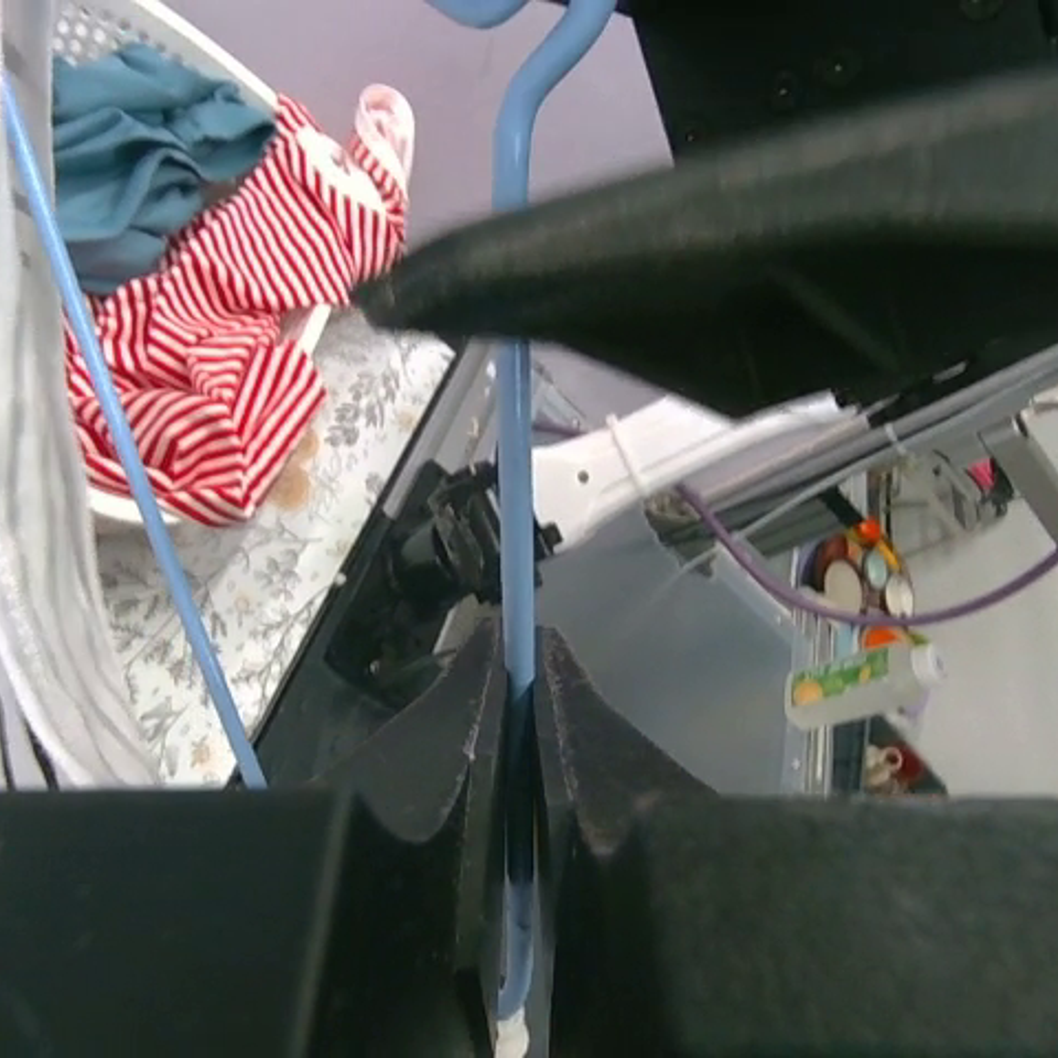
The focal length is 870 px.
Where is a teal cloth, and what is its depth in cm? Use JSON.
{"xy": [150, 131], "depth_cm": 52.5}
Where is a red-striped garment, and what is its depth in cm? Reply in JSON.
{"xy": [219, 391], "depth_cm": 46.0}
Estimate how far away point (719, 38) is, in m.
0.13
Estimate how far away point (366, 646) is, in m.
0.59
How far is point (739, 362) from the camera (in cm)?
12.2
